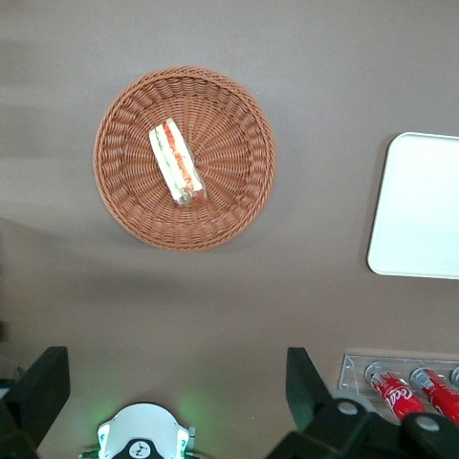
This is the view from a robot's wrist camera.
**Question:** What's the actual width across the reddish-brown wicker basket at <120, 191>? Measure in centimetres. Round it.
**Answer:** About 29cm

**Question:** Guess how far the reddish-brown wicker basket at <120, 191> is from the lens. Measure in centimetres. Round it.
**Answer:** About 63cm

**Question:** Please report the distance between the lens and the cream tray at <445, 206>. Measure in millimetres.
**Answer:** About 694mm

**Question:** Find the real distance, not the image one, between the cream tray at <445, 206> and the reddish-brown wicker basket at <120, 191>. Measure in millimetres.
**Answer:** About 600mm

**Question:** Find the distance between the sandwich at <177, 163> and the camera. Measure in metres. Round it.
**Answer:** About 0.56m

